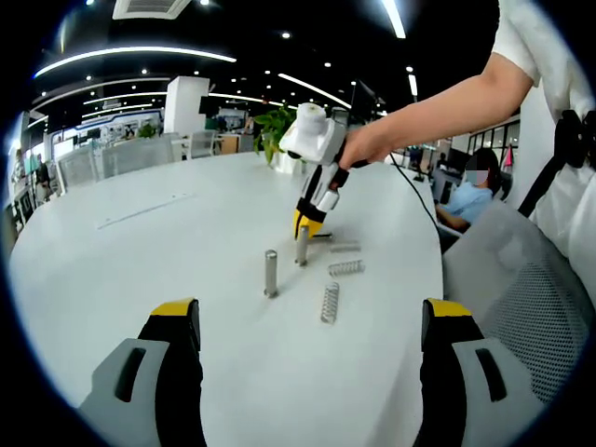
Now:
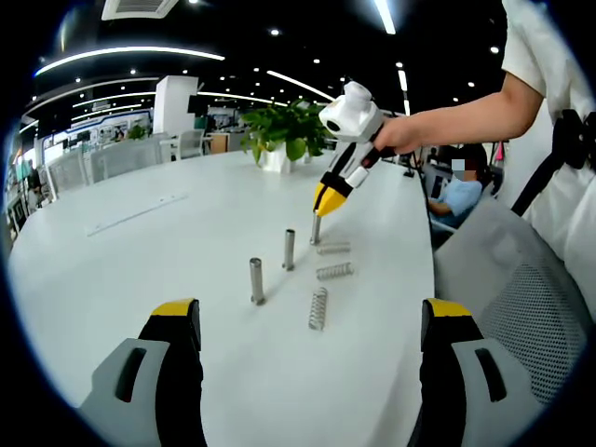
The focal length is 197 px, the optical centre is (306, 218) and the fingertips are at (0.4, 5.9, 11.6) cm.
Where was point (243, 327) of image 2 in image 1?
[254, 321]
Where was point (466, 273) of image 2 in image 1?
[473, 274]
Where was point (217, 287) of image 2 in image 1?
[226, 284]
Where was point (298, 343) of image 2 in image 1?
[307, 337]
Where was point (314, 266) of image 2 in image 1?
[326, 263]
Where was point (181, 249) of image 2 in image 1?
[191, 245]
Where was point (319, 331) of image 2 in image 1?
[330, 325]
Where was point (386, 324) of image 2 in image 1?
[395, 320]
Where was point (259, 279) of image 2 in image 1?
[273, 272]
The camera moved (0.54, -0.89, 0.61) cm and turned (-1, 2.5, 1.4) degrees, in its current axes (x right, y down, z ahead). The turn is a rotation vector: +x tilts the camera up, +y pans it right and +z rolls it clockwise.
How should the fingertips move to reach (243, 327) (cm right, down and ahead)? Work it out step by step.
In image 1: (254, 321)
Lens distortion: too large to triangulate
Depth by eye ≈ 16.8 cm
Right of the camera ≈ -6.3 cm
Down from the camera ≈ 10.9 cm
Offset = (right, down, depth) - fingertips = (-6.3, 10.9, 16.8) - (0.4, 5.9, 11.6) = (-6.7, 5.0, 5.2) cm
Between the fingers? no
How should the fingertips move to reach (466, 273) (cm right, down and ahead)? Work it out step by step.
In image 1: (473, 274)
Lens distortion: too large to triangulate
Depth by eye ≈ 21.8 cm
Right of the camera ≈ 24.4 cm
Down from the camera ≈ 8.4 cm
Offset = (right, down, depth) - fingertips = (24.4, 8.4, 21.8) - (0.4, 5.9, 11.6) = (24.0, 2.5, 10.2) cm
Between the fingers? no
